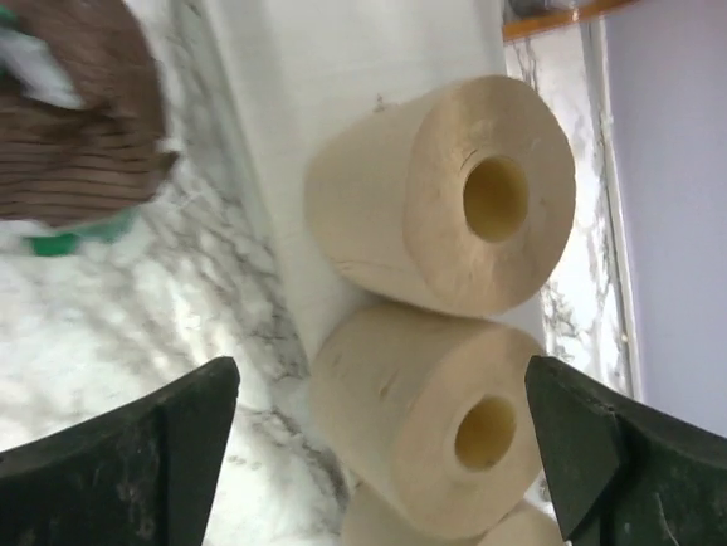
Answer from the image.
What's the along-axis gap between the gripper tips and the tan roll @ 443,198?
Answer:
roughly 3.7 in
does the gripper's pointing line pass within 0.5 in of the tan roll @ 443,198
Answer yes or no.
Answer:
no
Estimate the left/right move needed to align the gripper with the marble @ 105,323.
Answer:
7.0 in left
Tool tip moves 2 in along its heading. Still short of the marble @ 105,323 afterwards? Answer yes or no.
Answer:
yes
